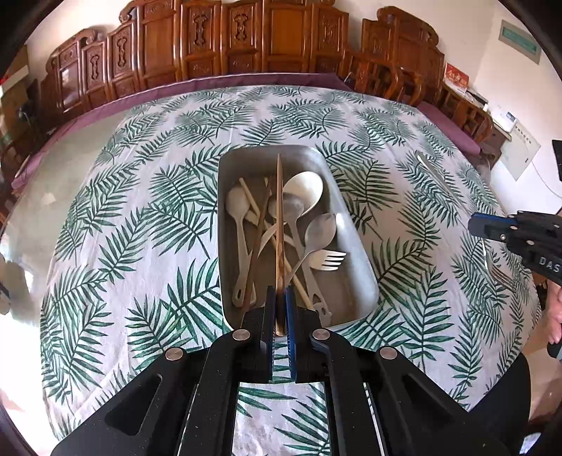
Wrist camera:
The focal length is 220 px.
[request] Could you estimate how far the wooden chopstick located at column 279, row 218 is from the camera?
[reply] The camera is separated from the wooden chopstick located at column 279, row 218 by 16.8 cm.
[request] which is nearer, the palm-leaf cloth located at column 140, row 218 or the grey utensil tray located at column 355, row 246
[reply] Comparing the palm-leaf cloth located at column 140, row 218 and the grey utensil tray located at column 355, row 246, the smaller distance from the camera belongs to the grey utensil tray.
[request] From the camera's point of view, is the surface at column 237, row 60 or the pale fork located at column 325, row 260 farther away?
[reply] Depth comparison of the pale fork located at column 325, row 260 and the surface at column 237, row 60: the farther is the surface at column 237, row 60.
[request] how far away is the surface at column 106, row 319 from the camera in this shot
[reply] The surface at column 106, row 319 has a depth from the camera of 16.8 cm.
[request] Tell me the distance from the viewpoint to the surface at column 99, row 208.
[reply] The surface at column 99, row 208 sits 24.5 cm from the camera.
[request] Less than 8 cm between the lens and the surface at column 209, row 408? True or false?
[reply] true
